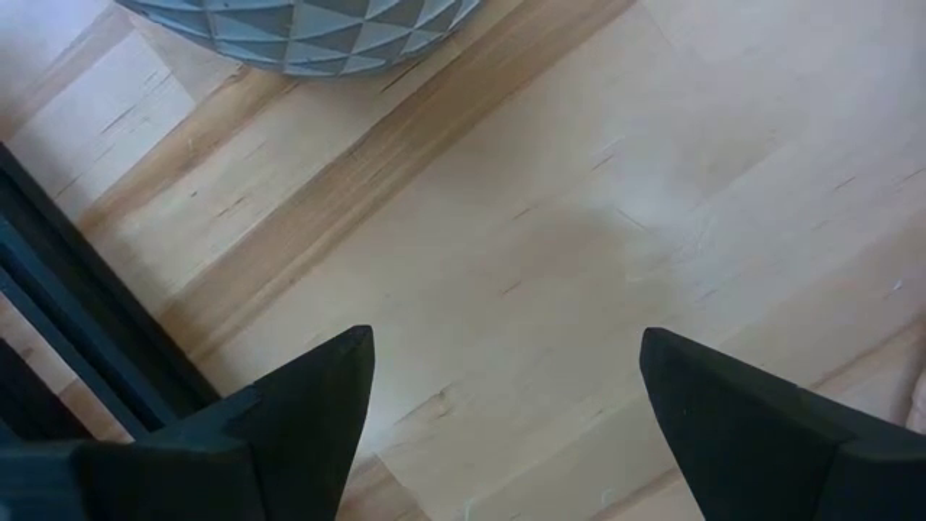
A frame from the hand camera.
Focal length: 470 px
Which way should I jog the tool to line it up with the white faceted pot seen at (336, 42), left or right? That's left.
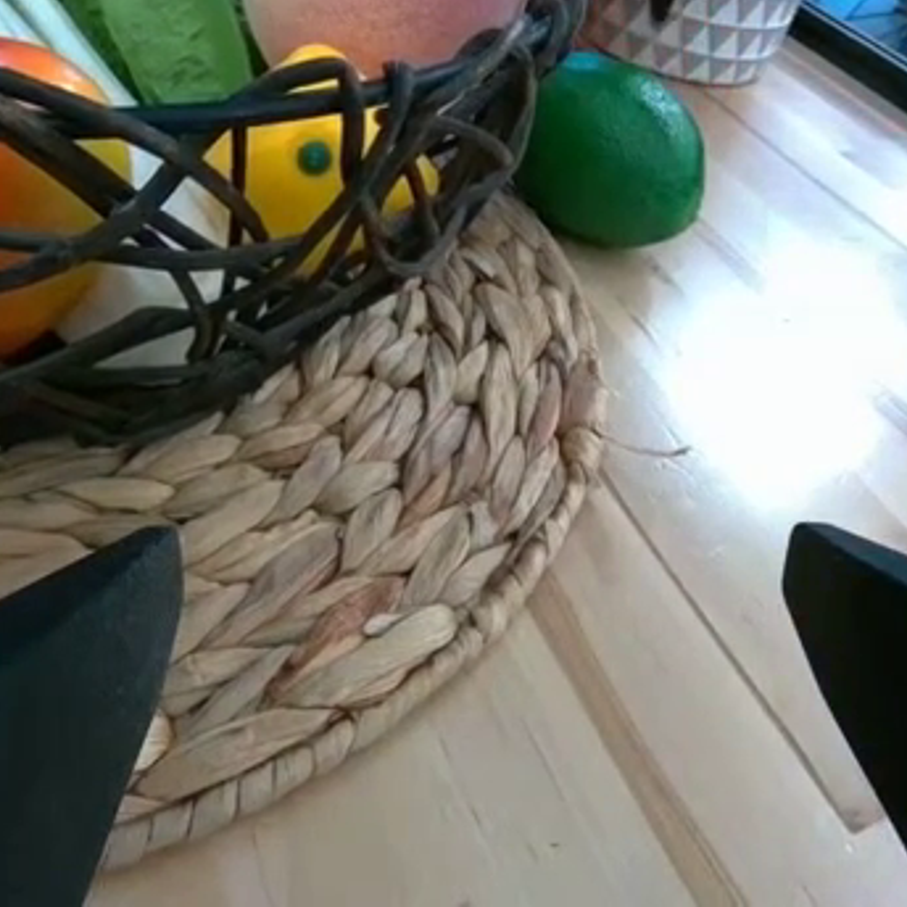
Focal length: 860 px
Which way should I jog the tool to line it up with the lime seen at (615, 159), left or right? That's right.
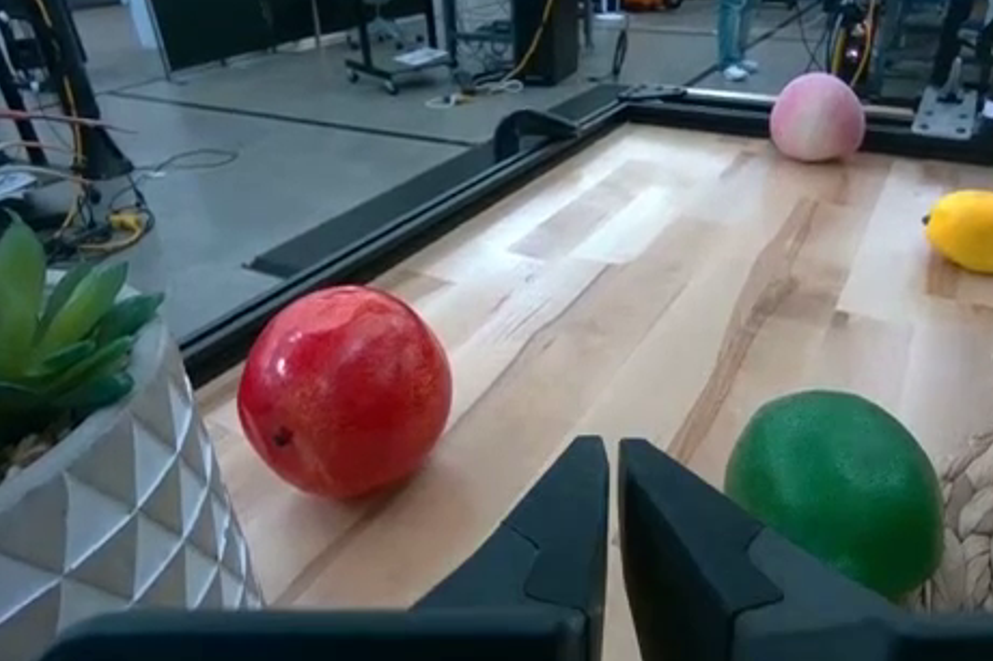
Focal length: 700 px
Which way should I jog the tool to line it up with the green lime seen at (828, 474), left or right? That's right.
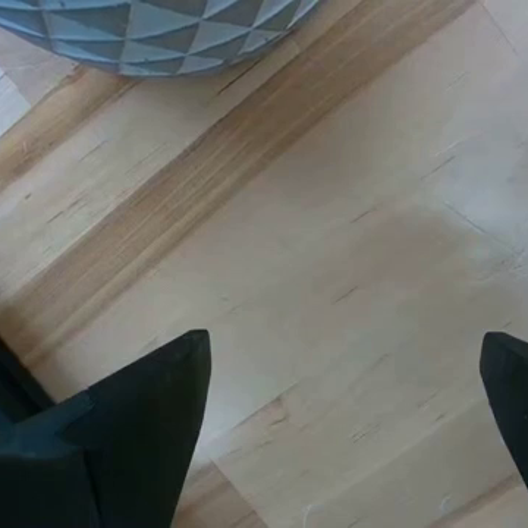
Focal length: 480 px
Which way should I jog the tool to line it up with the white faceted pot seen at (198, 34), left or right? That's left.
